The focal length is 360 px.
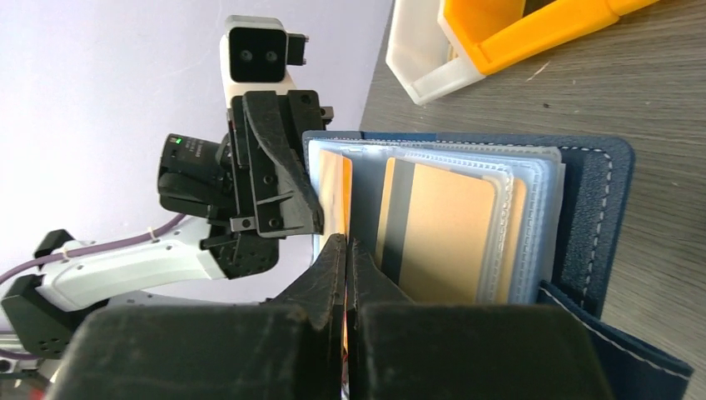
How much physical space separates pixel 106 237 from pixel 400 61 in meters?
0.66

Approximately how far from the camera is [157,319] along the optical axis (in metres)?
0.03

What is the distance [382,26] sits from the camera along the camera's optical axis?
73.8 centimetres

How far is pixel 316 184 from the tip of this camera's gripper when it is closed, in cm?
4.8

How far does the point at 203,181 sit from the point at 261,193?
9.8 centimetres

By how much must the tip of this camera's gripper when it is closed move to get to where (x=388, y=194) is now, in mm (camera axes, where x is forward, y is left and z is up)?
(-17, -15, 19)

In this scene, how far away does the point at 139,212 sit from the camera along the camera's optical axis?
2.323ft

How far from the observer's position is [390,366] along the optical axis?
1.22 inches

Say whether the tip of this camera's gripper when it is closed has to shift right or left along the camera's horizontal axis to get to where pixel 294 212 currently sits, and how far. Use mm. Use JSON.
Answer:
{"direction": "left", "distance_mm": 32}

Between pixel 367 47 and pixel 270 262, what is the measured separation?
0.54 m

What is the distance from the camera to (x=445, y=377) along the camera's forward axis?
3.0 centimetres

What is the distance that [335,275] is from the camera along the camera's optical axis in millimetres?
97

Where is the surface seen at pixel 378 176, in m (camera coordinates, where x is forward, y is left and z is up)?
(0.138, -0.009, 0.009)

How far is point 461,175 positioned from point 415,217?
0.077ft

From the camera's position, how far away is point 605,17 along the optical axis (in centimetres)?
22.0

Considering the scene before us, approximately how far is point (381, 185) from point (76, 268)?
37.0 cm

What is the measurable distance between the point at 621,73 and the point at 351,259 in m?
0.24

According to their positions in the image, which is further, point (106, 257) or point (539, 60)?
point (106, 257)

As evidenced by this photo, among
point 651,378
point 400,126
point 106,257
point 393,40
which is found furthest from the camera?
point 400,126

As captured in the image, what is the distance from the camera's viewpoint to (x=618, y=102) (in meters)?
0.24

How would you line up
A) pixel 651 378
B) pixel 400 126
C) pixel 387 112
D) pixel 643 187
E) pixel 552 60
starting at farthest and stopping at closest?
pixel 387 112
pixel 400 126
pixel 552 60
pixel 643 187
pixel 651 378

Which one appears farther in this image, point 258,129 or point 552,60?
point 552,60

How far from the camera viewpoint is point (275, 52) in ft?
0.86

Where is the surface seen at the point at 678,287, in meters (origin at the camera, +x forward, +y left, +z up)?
(0.189, -0.172, -0.046)

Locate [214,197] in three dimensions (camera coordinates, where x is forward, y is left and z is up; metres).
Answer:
(0.320, 0.126, 0.003)

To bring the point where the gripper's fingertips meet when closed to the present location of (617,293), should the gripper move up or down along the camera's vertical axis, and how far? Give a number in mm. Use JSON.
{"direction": "down", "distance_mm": 40}

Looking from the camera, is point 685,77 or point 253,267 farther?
point 253,267
